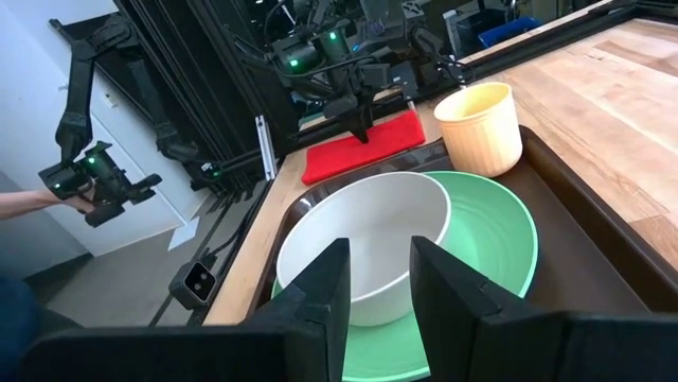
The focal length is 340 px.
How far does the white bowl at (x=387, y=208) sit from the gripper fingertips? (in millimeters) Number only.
278
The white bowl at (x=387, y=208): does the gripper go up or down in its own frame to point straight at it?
down
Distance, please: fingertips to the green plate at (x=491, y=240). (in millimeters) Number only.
242
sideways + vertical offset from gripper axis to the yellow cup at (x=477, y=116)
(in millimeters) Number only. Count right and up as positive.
(+129, +3)
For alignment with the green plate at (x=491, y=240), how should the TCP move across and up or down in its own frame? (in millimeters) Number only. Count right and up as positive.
(+124, -97)
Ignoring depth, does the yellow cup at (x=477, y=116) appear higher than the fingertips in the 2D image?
yes
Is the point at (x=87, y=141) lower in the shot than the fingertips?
no
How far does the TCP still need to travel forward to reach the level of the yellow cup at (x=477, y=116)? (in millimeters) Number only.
271
